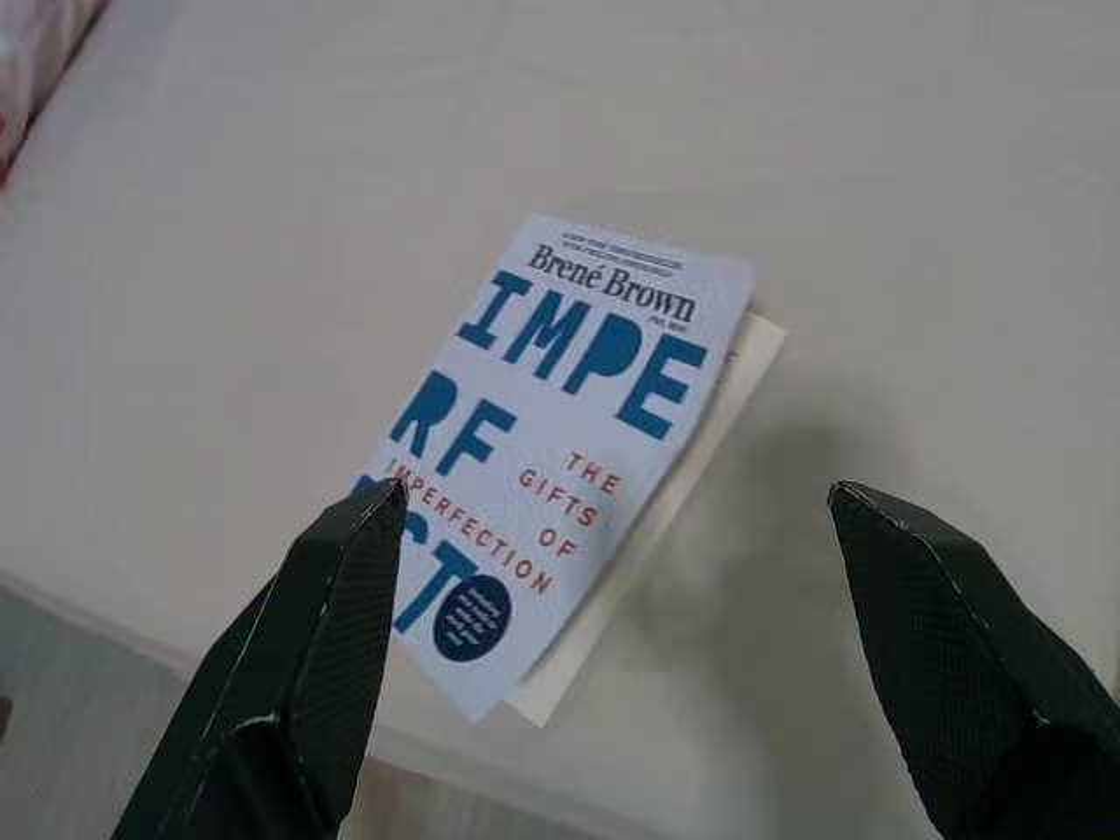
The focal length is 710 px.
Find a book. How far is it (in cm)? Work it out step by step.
Position in the image: (560, 473)
Edge pixels: (404, 641), (664, 245)
Size in the image = √((664 - 404)² + (641 - 245)²) = 474 px
Real size ≈ 19.9 cm
Depth = focal length · real size / size in the image = 710 · 19.9 / 474 = 29.8 cm
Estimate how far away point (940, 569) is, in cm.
8.1
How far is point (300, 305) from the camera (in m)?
0.414
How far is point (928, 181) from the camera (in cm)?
30.9
